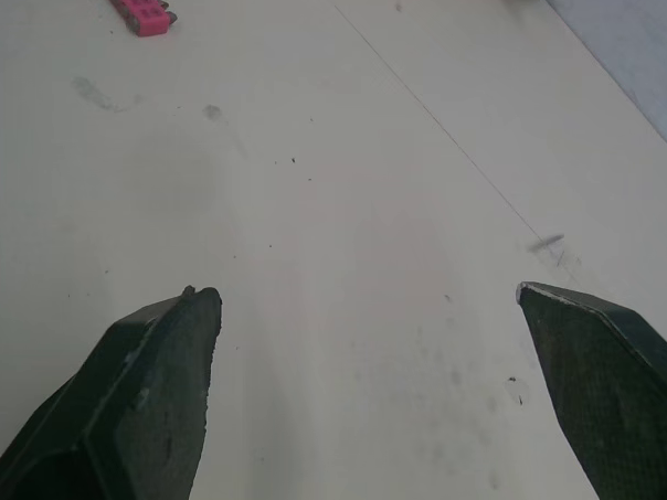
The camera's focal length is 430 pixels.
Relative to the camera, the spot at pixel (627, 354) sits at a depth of 0.064 m.
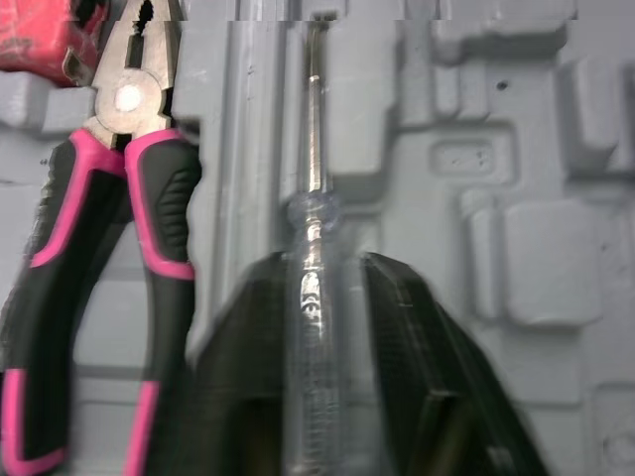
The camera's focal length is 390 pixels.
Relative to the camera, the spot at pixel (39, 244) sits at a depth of 0.111 m.
